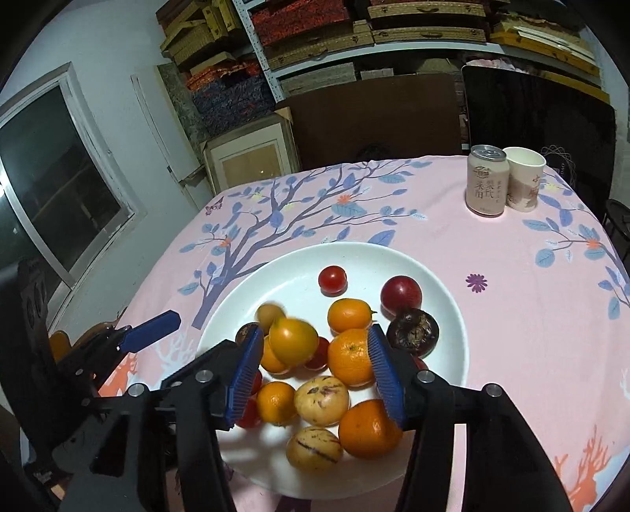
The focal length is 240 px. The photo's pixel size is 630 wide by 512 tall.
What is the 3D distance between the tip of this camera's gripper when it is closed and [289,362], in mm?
47

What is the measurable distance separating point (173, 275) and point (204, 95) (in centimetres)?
141.8

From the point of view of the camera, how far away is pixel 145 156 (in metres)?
1.016

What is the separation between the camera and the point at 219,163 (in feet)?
4.298

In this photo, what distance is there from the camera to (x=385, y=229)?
0.322 metres

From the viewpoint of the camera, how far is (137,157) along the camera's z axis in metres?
0.971

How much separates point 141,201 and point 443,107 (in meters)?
1.617

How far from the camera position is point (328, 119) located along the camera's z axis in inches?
40.53

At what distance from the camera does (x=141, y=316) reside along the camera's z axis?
346 mm

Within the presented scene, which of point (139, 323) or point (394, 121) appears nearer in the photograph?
point (139, 323)

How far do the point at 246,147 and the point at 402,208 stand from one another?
3.856 ft

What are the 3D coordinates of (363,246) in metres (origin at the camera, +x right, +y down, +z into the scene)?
(0.051, -0.024, 0.265)

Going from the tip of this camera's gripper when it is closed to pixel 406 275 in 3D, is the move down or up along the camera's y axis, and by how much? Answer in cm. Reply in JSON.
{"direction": "up", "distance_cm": 3.0}

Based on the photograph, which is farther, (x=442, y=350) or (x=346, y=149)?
(x=346, y=149)

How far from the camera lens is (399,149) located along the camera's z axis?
102.2 centimetres

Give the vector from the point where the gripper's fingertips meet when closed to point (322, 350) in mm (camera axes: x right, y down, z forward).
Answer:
(3, 31, 63)

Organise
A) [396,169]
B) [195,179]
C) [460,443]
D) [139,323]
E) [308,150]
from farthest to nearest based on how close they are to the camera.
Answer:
[195,179] > [308,150] > [396,169] > [139,323] > [460,443]

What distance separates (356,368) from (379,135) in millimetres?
1138

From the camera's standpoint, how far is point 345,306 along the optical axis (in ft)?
0.684

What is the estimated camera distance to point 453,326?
173 millimetres

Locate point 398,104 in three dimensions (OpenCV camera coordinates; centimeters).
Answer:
(37.5, -75.4, 87.9)

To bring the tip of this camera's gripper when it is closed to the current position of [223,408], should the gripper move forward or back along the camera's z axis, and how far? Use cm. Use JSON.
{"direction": "back", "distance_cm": 6.6}

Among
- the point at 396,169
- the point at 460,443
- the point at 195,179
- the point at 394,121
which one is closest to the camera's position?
the point at 460,443

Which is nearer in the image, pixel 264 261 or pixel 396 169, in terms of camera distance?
pixel 264 261

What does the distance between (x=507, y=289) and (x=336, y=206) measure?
11.37 inches

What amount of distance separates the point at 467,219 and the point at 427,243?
0.083 metres

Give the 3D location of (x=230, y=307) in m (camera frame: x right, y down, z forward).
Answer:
(-0.100, 0.045, 0.265)
